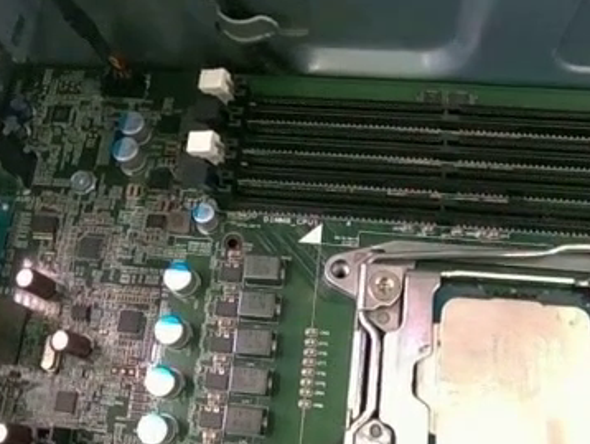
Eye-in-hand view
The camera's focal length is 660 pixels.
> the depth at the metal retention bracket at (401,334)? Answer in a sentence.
The depth is 174 millimetres.
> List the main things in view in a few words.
Circuit board, memory slots, capacitors, processor, metal bracket
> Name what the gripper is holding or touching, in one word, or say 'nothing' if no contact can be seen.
Nothing
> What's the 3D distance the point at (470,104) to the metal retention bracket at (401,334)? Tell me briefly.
73 millimetres
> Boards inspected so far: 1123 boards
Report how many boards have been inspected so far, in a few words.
1123 boards
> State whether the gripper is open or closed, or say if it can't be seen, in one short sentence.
No gripper is visible in the photo, so I can't tell.
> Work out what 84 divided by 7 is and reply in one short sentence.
84 divided by 7 is 12.
